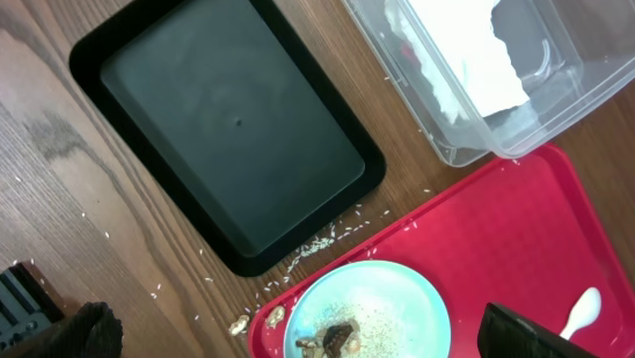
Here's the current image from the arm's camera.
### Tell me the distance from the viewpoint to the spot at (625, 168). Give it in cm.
46 centimetres

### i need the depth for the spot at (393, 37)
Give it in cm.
39 centimetres

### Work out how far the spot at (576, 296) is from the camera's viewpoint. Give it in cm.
46 centimetres

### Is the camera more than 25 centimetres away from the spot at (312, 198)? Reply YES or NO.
YES

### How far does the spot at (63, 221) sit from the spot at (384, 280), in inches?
14 inches

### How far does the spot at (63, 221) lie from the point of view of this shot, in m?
0.37 metres

